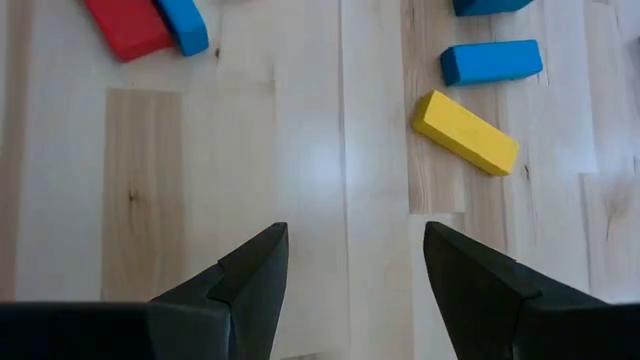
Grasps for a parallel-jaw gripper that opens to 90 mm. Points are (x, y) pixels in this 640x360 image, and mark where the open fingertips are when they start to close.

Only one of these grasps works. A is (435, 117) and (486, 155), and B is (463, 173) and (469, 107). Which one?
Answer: B

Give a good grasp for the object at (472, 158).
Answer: [[450, 166], [472, 107]]

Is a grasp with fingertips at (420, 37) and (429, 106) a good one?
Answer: No

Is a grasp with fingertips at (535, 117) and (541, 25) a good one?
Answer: No

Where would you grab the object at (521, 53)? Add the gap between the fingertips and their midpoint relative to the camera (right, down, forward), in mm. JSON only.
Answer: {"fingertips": [[481, 34], [494, 98]], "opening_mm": 48, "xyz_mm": [119, -84, 235]}

